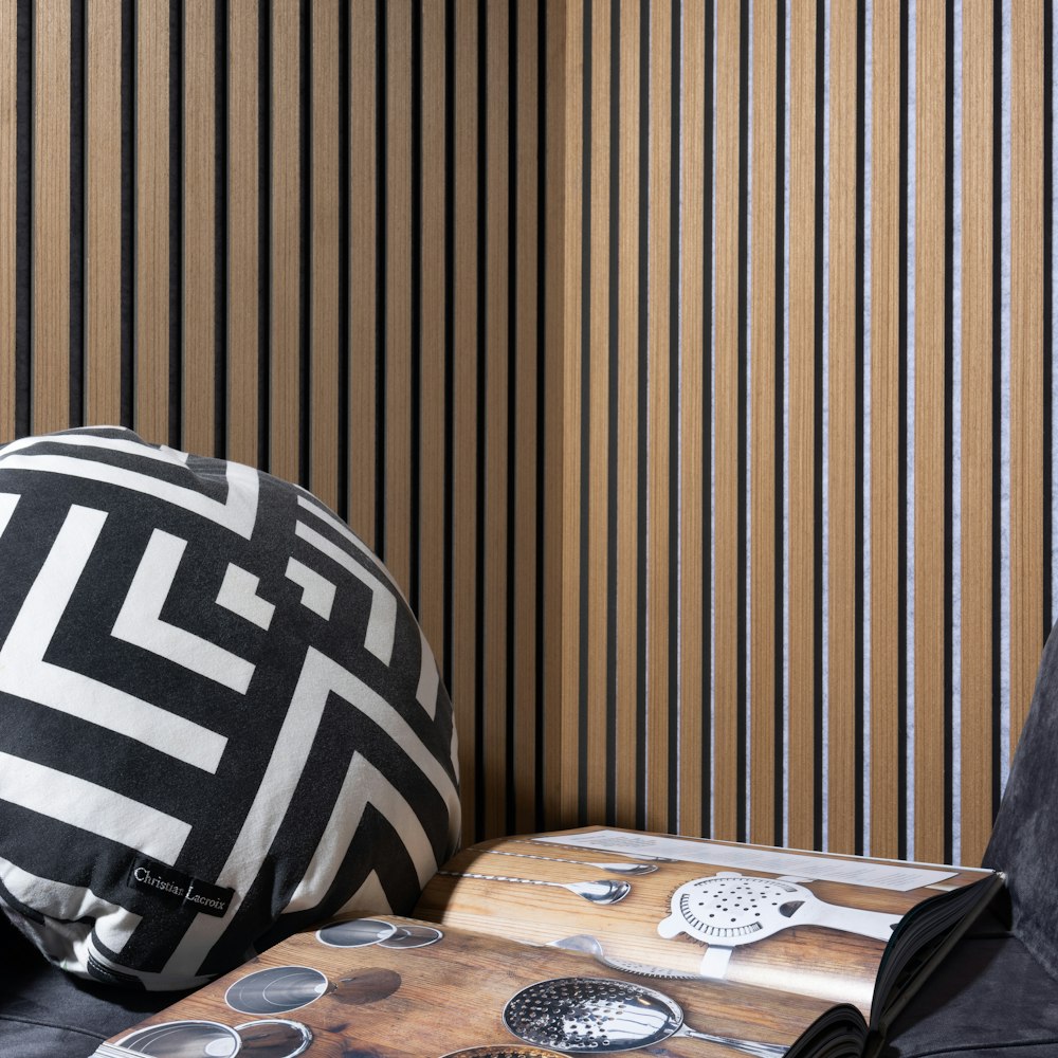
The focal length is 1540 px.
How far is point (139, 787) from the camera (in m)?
0.75
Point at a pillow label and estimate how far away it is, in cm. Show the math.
Location: (179, 887)
Edges: (129, 869), (229, 906)
Apparent span = sqrt((229 - 129)^2 + (906 - 869)^2) = 107 px
Physical span ≈ 5.2 cm
Depth = focal length * physical span / apparent span = 1540 * 5.2 / 107 = 74.8 cm
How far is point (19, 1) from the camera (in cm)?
100.8
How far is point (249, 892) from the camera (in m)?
0.77
